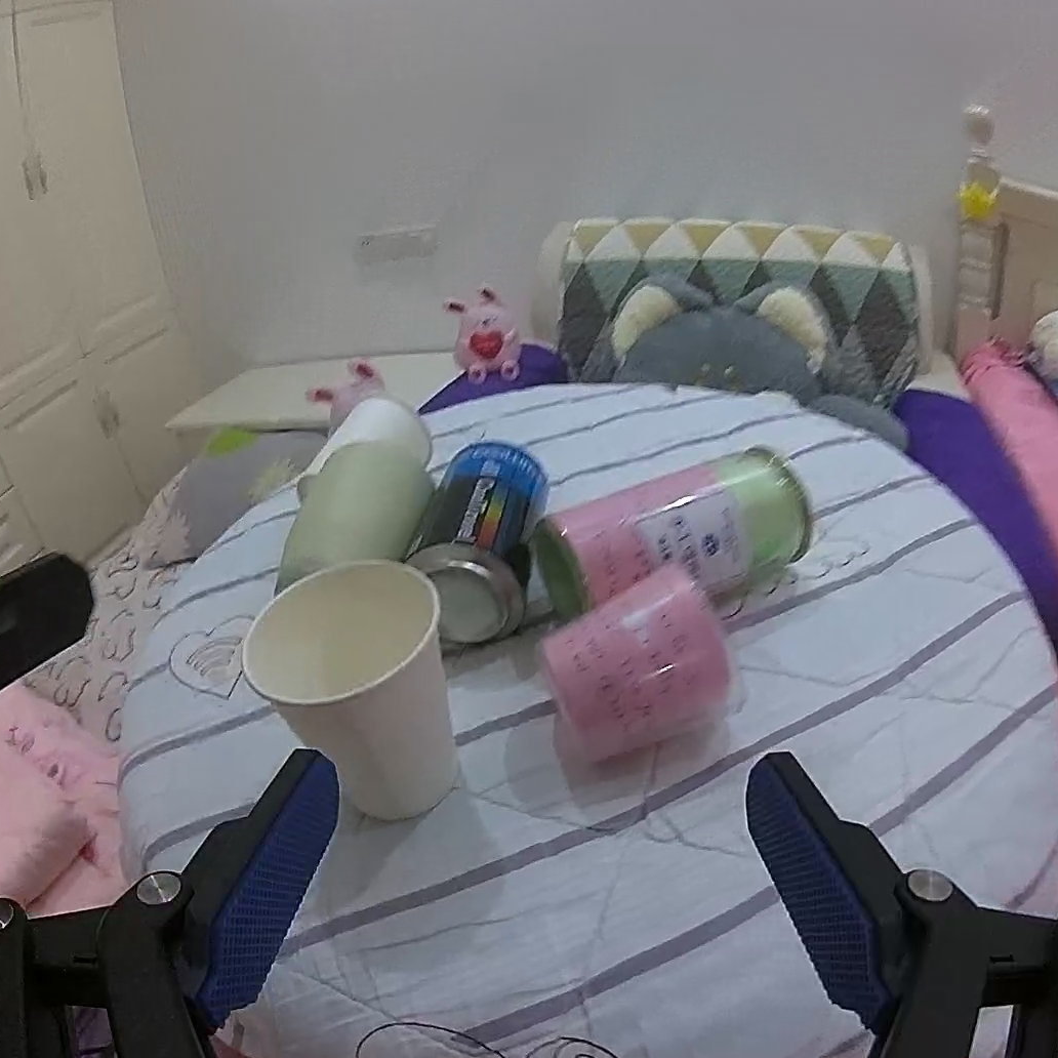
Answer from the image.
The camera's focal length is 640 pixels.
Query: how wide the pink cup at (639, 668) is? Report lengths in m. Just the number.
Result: 0.067
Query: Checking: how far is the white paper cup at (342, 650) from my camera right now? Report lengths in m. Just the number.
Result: 0.235
